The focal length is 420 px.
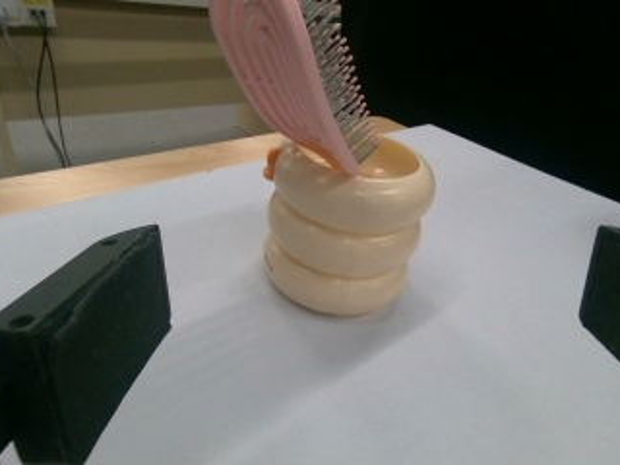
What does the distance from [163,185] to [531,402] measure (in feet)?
1.112

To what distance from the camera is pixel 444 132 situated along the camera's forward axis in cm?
63.0

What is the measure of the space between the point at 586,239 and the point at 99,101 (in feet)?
4.826

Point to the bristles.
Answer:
[345,80]

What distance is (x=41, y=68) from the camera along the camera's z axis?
127.6 cm

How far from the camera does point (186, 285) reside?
0.943 feet

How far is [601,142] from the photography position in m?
0.779

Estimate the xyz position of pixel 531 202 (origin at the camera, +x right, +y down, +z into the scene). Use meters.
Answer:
(0.254, -0.034, 0.468)

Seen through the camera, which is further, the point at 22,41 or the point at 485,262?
the point at 22,41

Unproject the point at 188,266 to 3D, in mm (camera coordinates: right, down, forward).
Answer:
(-86, 24, 304)

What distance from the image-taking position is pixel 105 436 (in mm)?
199

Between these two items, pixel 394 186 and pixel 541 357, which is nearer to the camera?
pixel 394 186

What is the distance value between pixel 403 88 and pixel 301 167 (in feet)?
3.804

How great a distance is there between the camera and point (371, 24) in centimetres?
138.4

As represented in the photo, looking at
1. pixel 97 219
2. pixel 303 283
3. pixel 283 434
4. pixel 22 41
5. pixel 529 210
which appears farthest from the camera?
pixel 22 41

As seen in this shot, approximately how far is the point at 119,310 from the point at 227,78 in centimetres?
173.1

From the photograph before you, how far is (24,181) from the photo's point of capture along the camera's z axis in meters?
0.401

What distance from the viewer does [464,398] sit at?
0.783 feet
